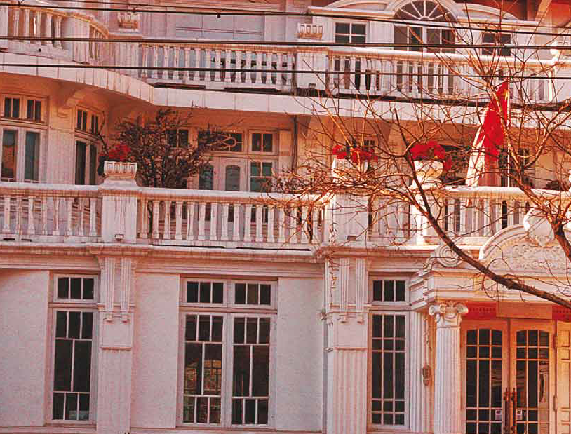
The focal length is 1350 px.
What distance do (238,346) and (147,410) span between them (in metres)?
1.91

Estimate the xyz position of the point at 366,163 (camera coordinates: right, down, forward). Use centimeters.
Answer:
(108, -72, 1802)

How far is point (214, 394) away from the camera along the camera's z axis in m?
22.9

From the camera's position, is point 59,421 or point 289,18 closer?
point 59,421

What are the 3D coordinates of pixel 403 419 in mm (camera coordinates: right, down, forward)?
(1984, 3403, 22555)

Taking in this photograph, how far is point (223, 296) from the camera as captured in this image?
75.9ft

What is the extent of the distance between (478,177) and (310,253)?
10.2 ft

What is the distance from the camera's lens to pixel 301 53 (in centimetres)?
2522

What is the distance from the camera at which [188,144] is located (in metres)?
25.4

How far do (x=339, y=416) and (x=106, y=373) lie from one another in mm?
3875

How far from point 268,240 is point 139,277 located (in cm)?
226

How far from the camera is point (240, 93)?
25.1 metres

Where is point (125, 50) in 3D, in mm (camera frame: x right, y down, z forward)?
(-2953, -3086, 25288)

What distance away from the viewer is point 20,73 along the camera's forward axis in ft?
78.2

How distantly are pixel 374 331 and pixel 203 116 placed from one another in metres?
5.81

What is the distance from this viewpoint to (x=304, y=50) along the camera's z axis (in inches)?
989

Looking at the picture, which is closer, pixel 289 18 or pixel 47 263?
pixel 47 263

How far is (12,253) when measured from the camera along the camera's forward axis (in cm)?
2229

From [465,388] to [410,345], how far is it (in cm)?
118

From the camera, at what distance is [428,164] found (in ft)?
72.8

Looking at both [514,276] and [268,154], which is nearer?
[514,276]
